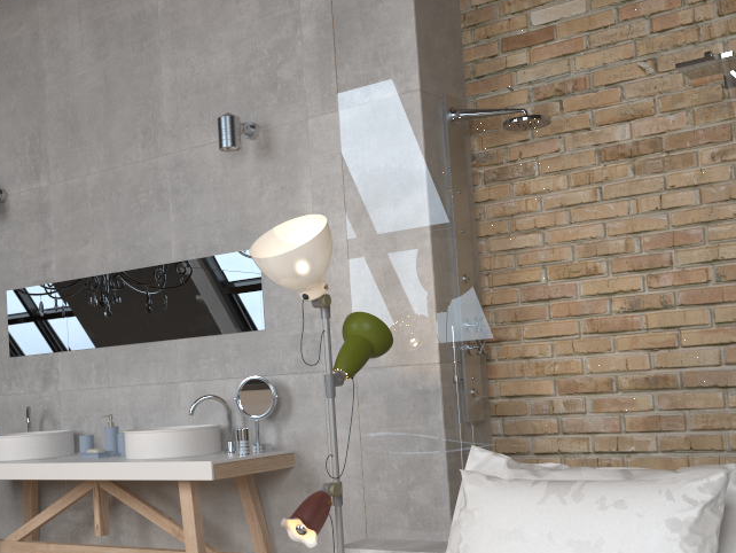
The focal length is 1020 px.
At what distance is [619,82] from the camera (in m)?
3.16

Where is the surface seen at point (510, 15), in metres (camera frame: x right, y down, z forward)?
(0.46, -0.84, 3.37)

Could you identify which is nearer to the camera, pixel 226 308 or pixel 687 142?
pixel 687 142

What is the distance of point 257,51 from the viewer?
4.75 m

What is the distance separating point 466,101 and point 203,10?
2001 millimetres

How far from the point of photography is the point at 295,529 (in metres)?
3.12

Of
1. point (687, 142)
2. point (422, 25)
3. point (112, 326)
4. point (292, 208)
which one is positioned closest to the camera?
point (687, 142)

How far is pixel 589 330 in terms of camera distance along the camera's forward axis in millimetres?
3164

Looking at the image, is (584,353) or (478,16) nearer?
(584,353)

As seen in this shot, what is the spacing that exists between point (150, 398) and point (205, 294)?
25.0 inches

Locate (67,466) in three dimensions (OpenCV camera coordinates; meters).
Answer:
(-1.36, 0.86, 4.49)

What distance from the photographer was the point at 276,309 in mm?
4608

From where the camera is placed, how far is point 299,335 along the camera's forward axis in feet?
14.9

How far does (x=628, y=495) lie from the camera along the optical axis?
100 inches

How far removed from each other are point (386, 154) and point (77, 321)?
245 centimetres

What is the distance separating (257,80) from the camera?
15.5ft

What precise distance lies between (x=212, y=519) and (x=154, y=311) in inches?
42.0

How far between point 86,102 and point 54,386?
1.53m

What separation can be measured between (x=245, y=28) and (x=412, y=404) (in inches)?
86.1

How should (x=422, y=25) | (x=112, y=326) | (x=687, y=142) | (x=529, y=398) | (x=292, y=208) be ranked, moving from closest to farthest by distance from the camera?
(x=687, y=142), (x=529, y=398), (x=422, y=25), (x=292, y=208), (x=112, y=326)

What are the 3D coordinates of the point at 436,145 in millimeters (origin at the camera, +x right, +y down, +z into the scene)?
(228, -441, 3486)

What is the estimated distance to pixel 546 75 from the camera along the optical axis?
10.8 feet

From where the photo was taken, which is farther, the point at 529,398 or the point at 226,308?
the point at 226,308
